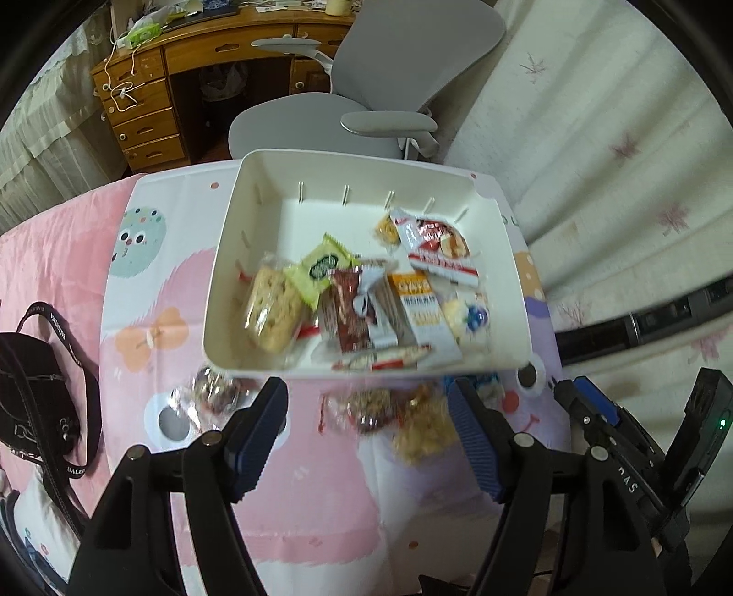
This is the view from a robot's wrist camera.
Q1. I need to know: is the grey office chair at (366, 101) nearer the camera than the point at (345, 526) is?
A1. nope

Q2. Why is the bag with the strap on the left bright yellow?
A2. It isn't yellow; it's black.

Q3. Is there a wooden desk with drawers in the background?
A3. Yes, at the top left.

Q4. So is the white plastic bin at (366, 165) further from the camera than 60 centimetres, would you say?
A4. nope

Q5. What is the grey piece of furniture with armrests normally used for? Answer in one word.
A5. Sitting

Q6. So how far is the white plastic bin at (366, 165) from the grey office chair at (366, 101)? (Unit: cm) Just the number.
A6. 60.1

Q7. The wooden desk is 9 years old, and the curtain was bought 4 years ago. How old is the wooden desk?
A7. The wooden desk is 9 years old.

